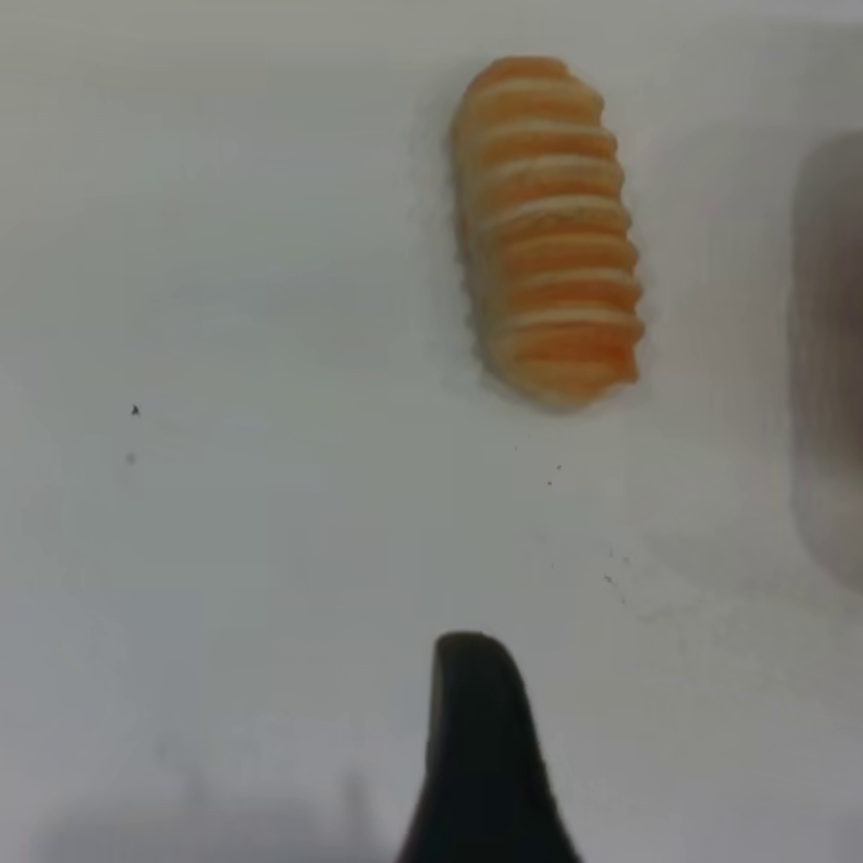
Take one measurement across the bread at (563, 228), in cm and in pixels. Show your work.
Physical span ≈ 6.5 cm
Opposite edges: (462, 246), (628, 218)
Apparent span = √((628 − 462)² + (246 − 218)²) = 168 px
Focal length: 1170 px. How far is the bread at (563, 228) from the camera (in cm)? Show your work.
Depth = focal length × physical span ÷ apparent span = 1170 × 6.5 ÷ 168 = 45.3 cm
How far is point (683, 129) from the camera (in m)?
0.509
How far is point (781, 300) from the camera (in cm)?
48.5
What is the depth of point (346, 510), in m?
0.454
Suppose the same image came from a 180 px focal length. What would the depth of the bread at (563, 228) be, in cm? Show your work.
Depth = focal length × physical span ÷ apparent span = 180 × 6.5 ÷ 168 = 7.0 cm
